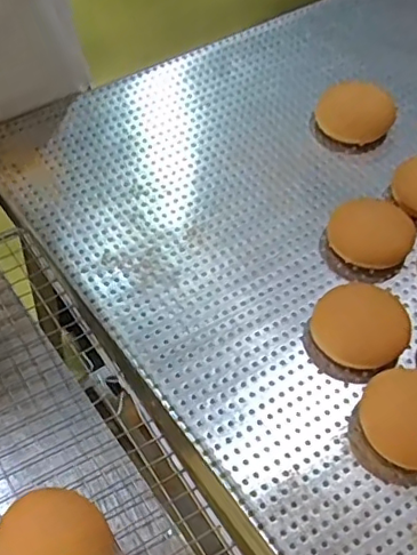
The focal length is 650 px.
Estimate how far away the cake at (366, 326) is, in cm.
68.9
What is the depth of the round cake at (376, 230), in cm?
76.9
